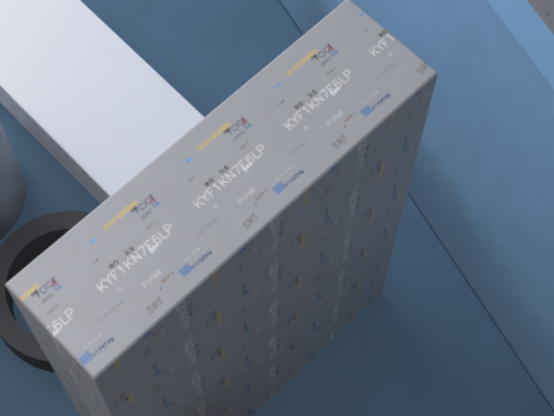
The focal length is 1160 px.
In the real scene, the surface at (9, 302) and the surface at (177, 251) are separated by 302 mm, point to point.
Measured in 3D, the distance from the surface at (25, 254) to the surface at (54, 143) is 75 mm.
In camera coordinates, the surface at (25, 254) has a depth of 750 mm.
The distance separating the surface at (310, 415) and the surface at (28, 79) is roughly 288 mm.
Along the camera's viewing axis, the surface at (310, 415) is 722 mm out.
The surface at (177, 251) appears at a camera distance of 470 mm.
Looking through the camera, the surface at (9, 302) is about 740 mm away.
